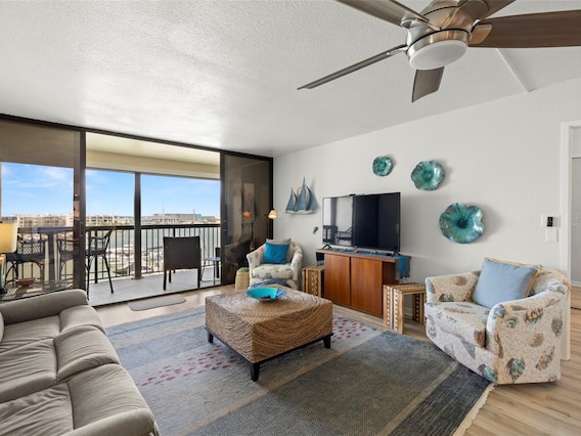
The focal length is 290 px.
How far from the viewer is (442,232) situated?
3258mm

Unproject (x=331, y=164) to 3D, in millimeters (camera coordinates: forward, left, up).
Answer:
(4445, -631, 825)

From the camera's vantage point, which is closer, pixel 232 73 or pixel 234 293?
pixel 232 73

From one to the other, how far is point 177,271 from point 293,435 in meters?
5.08

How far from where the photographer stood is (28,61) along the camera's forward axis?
6.54ft

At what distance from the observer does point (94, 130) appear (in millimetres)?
3584

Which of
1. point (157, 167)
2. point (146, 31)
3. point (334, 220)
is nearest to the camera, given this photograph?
point (146, 31)

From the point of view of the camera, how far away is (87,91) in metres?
2.50

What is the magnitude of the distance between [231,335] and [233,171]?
3301mm

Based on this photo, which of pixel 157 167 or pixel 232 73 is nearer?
pixel 232 73

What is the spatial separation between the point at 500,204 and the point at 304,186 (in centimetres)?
266

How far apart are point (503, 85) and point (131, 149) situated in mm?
5174

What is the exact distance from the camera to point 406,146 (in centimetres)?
357

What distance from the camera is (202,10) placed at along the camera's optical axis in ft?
5.08

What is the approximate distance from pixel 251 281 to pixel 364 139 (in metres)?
2.58

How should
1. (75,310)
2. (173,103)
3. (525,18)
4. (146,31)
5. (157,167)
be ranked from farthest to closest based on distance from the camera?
(157,167), (173,103), (75,310), (146,31), (525,18)

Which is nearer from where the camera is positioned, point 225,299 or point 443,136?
point 225,299

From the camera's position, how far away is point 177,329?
296 cm

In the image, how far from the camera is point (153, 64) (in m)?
2.08

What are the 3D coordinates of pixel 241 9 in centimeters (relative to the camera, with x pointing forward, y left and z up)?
(155, 27, 113)

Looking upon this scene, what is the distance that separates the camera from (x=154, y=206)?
5.73 m

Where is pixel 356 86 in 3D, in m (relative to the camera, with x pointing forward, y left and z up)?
(2.54, -0.57, 1.15)

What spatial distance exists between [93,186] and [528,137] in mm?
6206
